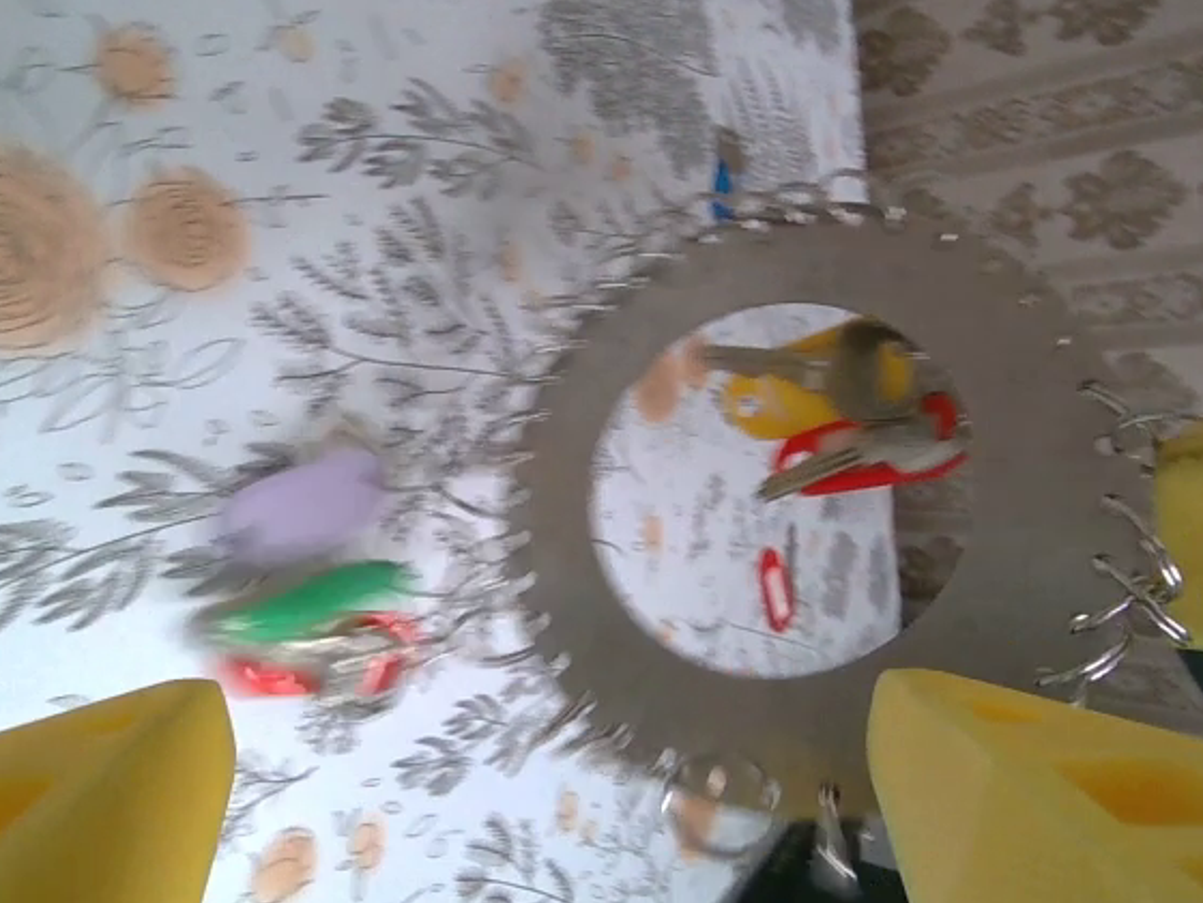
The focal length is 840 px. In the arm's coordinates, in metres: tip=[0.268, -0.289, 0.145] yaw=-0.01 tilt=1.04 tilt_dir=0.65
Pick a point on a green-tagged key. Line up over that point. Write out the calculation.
Green-tagged key: at (303, 609)
Spot straight below the gripper: (46, 620)
Offset right in the picture ≈ 0.052 m
Offset up in the picture ≈ -0.002 m
Picture right, in the arm's axes = (cos(yaw), sin(yaw)) = (cos(-0.01), sin(-0.01)) = (1.000, -0.010)
Picture up, in the arm's axes = (-sin(yaw), cos(yaw)) = (0.010, 1.000)
Move = offset right × picture right + offset up × picture up = 0.052 × (1.000, -0.010) + (-0.002) × (0.010, 1.000) = (0.052, -0.003) m
Target = tip + move = (0.268, -0.289) + (0.052, -0.003) = (0.320, -0.292) m
Distance to move = √(0.052² + (-0.003)²) = 0.052 m
Lined up before the move (within 0.02 m)? 0.052 ≥ 0.02, so no
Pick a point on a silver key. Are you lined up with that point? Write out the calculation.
Silver key: at (905, 446)
Spot straight below the gripper: (46, 620)
Offset right in the picture ≈ 0.136 m
Offset up in the picture ≈ 0.034 m
Picture right, in the arm's axes = (cos(yaw), sin(yaw)) = (cos(-0.01), sin(-0.01)) = (1.000, -0.010)
Picture up, in the arm's axes = (-sin(yaw), cos(yaw)) = (0.010, 1.000)
Move = offset right × picture right + offset up × picture up = 0.136 × (1.000, -0.010) + 0.034 × (0.010, 1.000) = (0.136, 0.033) m
Target = tip + move = (0.268, -0.289) + (0.136, 0.033) = (0.404, -0.256) m
Distance to move = √(0.136² + 0.033²) = 0.140 m
Lined up (within 0.02 m)? 0.140 ≥ 0.02, so no
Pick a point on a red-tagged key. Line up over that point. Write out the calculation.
Red-tagged key: at (776, 581)
Spot straight below the gripper: (46, 620)
Offset right in the picture ≈ 0.382 m
Offset up in the picture ≈ -0.026 m (measured in the arm's xy plane; from this camera angle, the point appears above the landing spot)
Picture right, in the arm's axes = (cos(yaw), sin(yaw)) = (cos(-0.01), sin(-0.01)) = (1.000, -0.010)
Picture up, in the arm's axes = (-sin(yaw), cos(yaw)) = (0.010, 1.000)
Move = offset right × picture right + offset up × picture up = 0.382 × (1.000, -0.010) + (-0.026) × (0.010, 1.000) = (0.382, -0.030) m
Target = tip + move = (0.268, -0.289) + (0.382, -0.030) = (0.650, -0.319) m
Distance to move = √(0.382² + (-0.030)²) = 0.383 m
Lined up before the move (within 0.02 m)? 0.383 ≥ 0.02, so no
